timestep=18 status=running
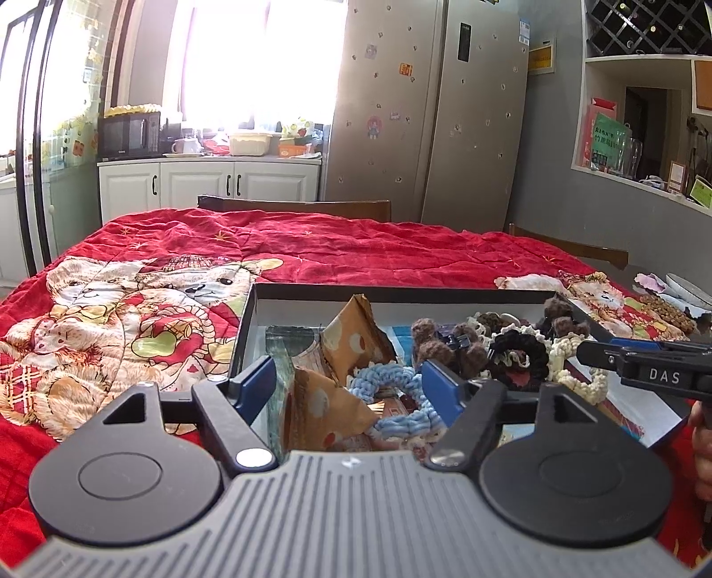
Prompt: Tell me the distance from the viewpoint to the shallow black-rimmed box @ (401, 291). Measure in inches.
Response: 11.3

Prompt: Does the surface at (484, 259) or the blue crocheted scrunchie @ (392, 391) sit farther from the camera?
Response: surface at (484, 259)

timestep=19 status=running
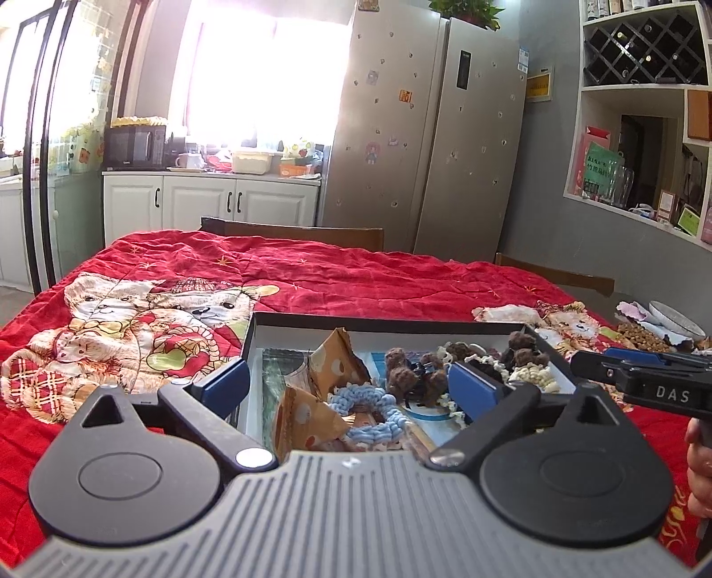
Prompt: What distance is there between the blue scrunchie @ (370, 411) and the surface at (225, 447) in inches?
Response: 7.3

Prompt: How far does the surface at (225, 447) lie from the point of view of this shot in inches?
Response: 2.5

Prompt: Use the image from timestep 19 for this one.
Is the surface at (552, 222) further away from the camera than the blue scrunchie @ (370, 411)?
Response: yes

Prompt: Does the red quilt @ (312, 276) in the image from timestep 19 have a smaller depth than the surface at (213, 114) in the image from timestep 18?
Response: yes

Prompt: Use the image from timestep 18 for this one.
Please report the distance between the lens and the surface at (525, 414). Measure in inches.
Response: 3.3

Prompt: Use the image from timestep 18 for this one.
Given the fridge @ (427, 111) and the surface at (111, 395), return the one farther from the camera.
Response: fridge @ (427, 111)

